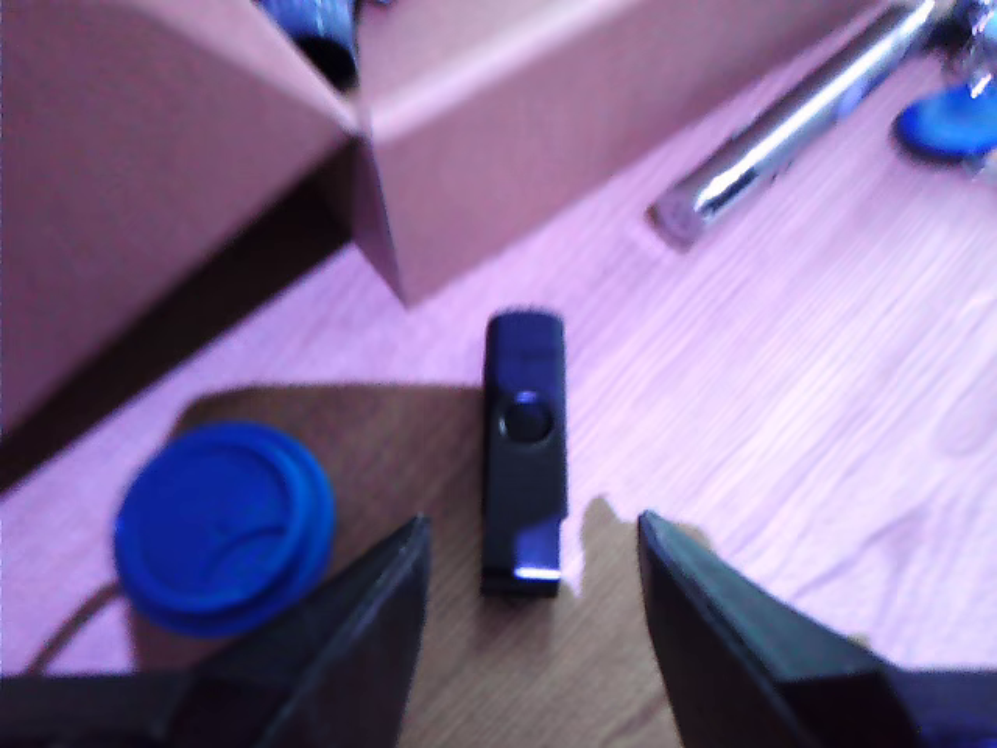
Check the length of the USB drive. Measure in centimeters. roughly 6.9cm
How wide must the gripper open to fit around the USB drive? Measure in centimeters. roughly 1.9cm
